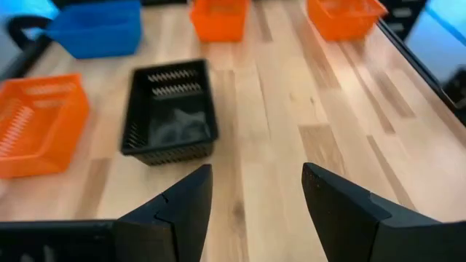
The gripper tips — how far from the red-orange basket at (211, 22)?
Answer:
16.5 in
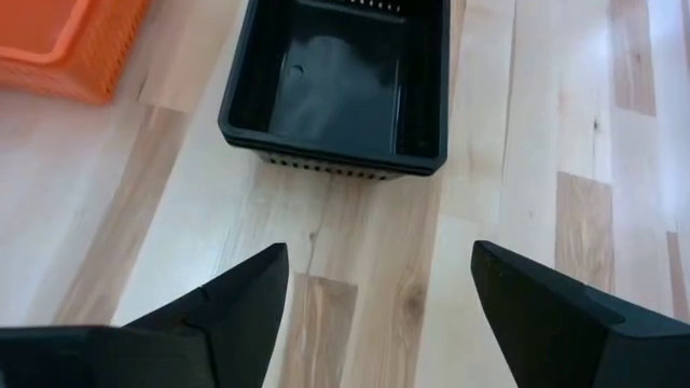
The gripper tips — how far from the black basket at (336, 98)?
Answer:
6.4 in
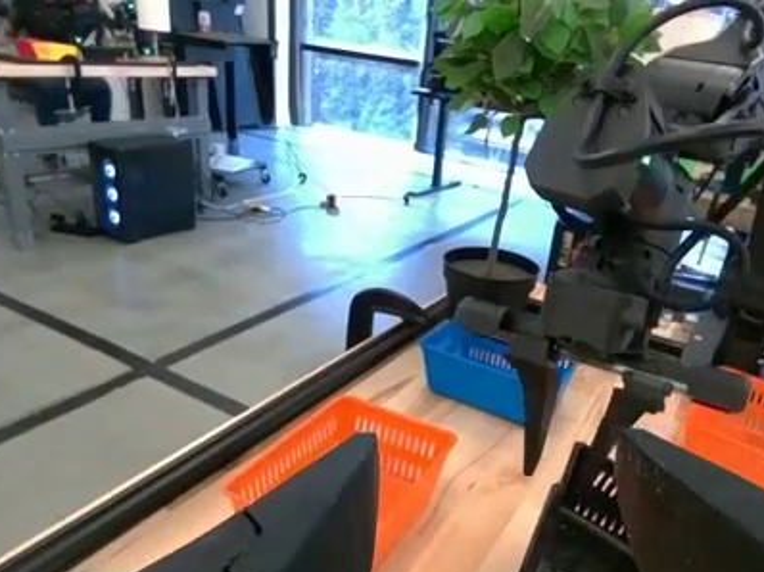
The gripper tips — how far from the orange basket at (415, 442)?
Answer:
16.3 in
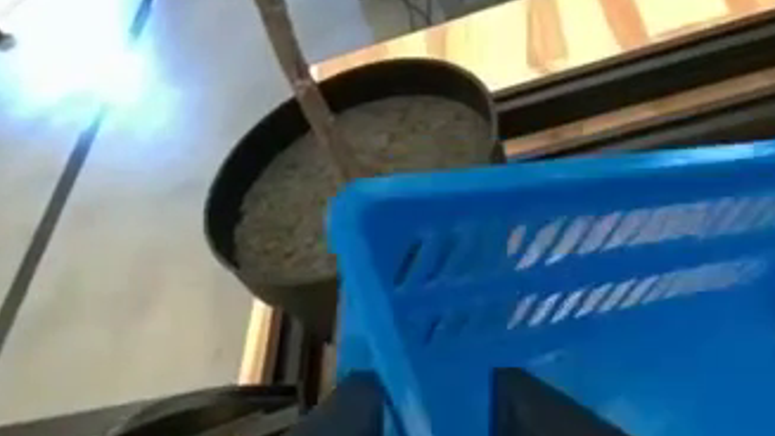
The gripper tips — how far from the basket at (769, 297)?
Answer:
6.1 in
